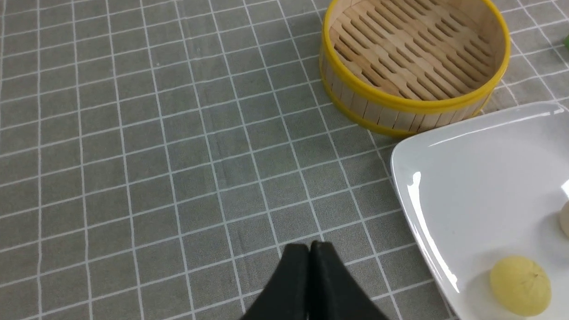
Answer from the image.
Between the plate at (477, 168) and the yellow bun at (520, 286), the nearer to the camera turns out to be the yellow bun.
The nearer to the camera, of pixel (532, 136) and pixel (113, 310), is pixel (113, 310).
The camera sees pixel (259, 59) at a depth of 574 millimeters.
